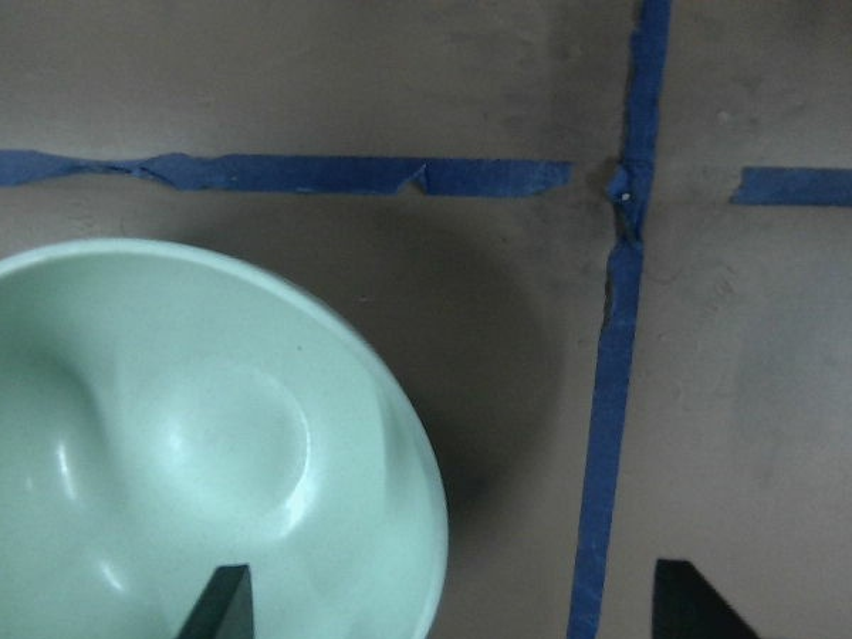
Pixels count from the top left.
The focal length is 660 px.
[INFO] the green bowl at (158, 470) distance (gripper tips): 3.9 inches
